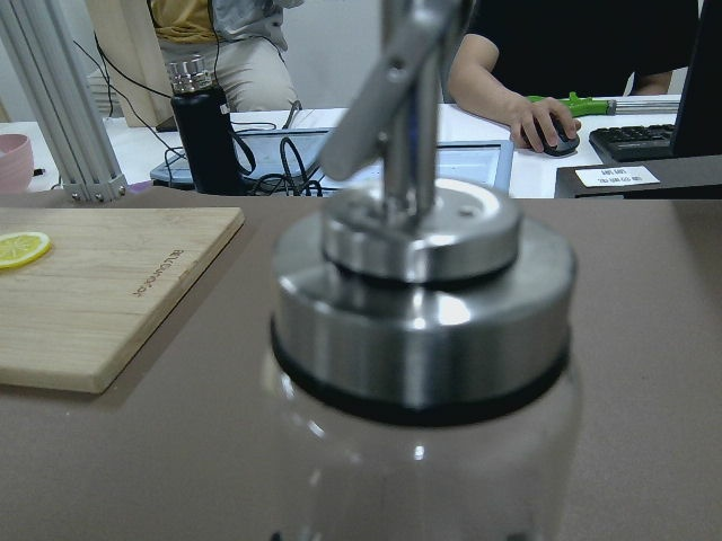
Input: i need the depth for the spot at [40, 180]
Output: ~102.4 cm.
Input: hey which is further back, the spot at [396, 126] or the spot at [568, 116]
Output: The spot at [568, 116].
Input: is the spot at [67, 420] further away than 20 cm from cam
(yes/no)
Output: Yes.
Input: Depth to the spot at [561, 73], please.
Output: ~119.3 cm.
